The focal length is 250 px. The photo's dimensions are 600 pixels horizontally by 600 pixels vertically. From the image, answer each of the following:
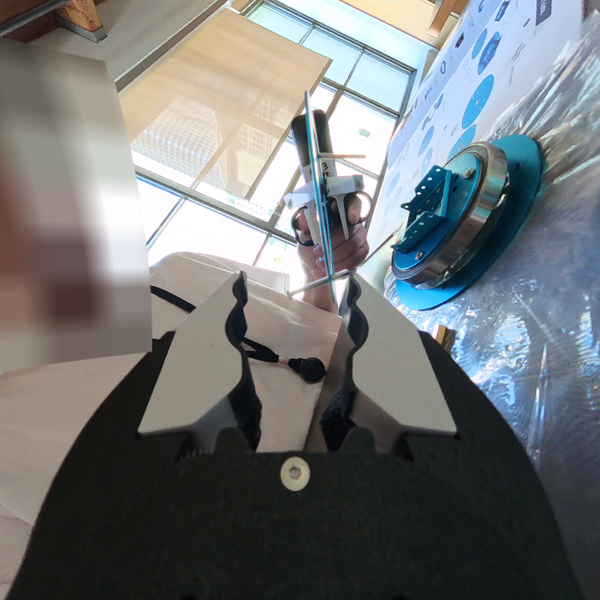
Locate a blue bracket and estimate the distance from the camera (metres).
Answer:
(454, 221), 0.139 metres

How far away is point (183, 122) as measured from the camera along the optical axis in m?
2.165

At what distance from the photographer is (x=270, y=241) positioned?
2230 mm

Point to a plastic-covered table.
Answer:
(519, 357)

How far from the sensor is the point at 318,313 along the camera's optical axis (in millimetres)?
426

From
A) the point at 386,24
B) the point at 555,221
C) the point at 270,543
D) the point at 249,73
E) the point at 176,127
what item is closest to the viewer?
the point at 270,543

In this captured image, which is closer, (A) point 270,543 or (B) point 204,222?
(A) point 270,543

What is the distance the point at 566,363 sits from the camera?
7.9cm

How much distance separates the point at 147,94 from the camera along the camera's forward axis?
216.2 cm

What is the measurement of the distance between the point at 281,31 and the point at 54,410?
4.731 meters

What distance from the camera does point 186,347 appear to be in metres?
0.084

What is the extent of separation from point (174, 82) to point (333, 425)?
3.178 metres

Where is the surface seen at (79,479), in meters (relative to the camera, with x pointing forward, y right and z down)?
(0.052, -0.046, 0.037)

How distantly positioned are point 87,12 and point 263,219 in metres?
2.056

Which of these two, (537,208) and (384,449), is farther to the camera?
(537,208)

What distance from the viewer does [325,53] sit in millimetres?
3345

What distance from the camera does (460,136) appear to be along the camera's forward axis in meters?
0.222

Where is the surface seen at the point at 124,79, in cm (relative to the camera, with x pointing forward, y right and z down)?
(207.9, -145.2, -182.4)

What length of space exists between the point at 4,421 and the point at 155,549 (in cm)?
37.0
